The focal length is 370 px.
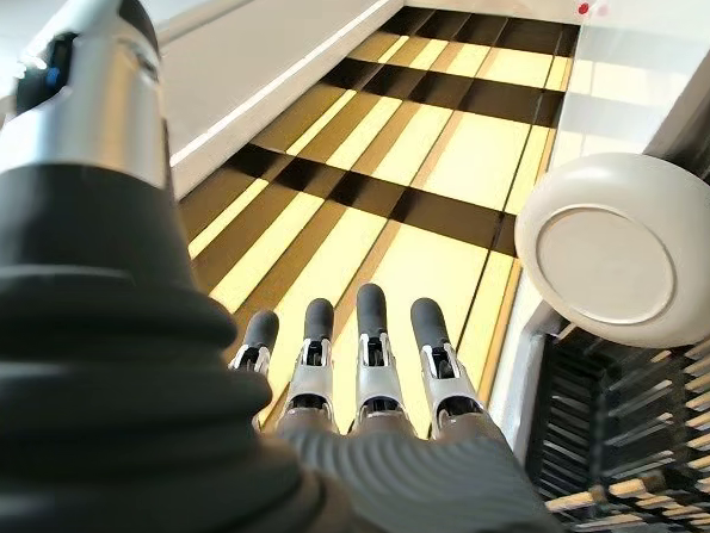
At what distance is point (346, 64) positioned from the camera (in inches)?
48.04

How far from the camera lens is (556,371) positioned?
0.453 meters

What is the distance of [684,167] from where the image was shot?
27.8 cm

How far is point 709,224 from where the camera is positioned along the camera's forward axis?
278 mm

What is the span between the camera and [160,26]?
638 millimetres

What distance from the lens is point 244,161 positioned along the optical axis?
0.930m

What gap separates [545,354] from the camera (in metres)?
0.464

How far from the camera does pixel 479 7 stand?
4.643 ft
